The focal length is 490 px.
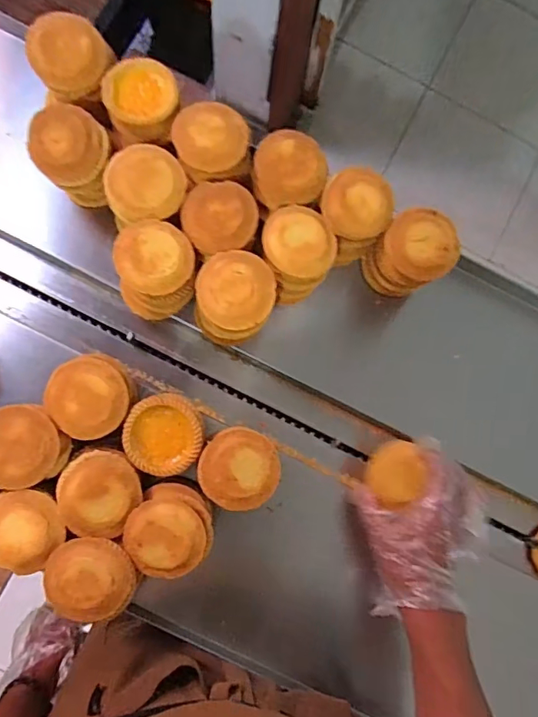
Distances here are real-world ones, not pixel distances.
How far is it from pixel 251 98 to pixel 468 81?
2.255ft

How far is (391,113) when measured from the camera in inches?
62.87

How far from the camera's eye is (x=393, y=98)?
157.9 cm

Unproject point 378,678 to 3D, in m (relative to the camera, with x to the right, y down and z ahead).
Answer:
(0.123, 0.359, 0.512)

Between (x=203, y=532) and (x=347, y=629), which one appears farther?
(x=347, y=629)

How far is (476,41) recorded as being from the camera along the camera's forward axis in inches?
61.12

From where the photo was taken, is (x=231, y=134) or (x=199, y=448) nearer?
(x=199, y=448)

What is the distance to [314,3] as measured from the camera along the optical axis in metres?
1.18

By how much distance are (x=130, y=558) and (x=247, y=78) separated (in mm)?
1270

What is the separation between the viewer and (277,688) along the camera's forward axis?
421mm

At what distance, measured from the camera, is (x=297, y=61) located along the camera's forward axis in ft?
4.29

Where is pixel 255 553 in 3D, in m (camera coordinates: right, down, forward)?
(-0.023, 0.331, 0.797)

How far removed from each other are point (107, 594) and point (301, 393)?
299mm

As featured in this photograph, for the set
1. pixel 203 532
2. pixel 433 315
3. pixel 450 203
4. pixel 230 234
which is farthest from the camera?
pixel 450 203

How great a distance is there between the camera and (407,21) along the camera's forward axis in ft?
5.10

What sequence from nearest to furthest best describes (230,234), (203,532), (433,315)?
(203,532) < (230,234) < (433,315)

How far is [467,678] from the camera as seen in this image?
385 millimetres

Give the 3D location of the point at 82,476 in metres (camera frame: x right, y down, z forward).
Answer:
(-0.164, 0.105, 0.421)

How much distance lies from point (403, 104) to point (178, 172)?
1.32m

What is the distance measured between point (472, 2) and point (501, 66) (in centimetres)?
18.8

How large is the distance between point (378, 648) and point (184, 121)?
0.59 meters

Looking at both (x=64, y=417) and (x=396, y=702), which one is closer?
(x=64, y=417)

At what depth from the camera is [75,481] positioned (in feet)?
1.38
